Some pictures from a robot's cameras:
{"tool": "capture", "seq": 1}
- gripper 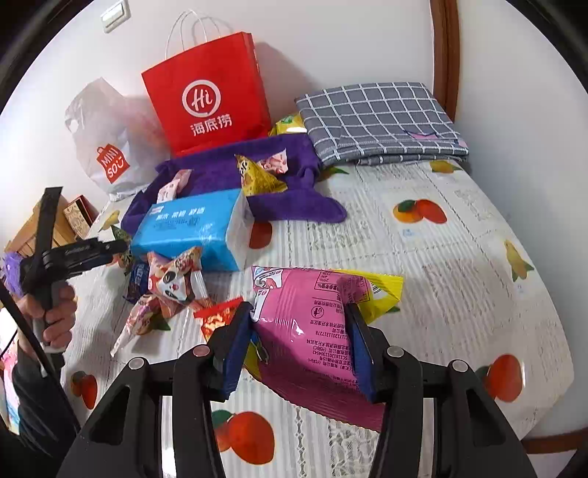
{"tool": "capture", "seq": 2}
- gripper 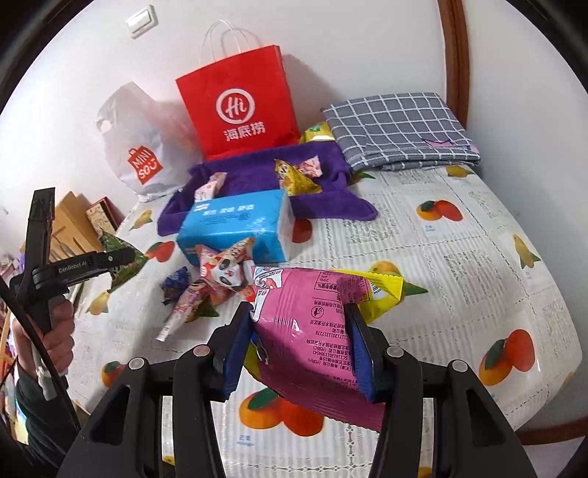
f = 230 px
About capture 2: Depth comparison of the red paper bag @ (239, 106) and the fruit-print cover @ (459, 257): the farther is the red paper bag.
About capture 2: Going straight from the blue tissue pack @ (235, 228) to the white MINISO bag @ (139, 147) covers 0.391 m.
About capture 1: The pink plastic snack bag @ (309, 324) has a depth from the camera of 0.098 m.
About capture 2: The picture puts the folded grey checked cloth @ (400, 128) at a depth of 0.425 m.
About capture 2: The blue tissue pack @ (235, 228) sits 0.266 m from the camera.
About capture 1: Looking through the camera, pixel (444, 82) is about 0.372 m away.
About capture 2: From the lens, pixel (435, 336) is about 0.187 m away.
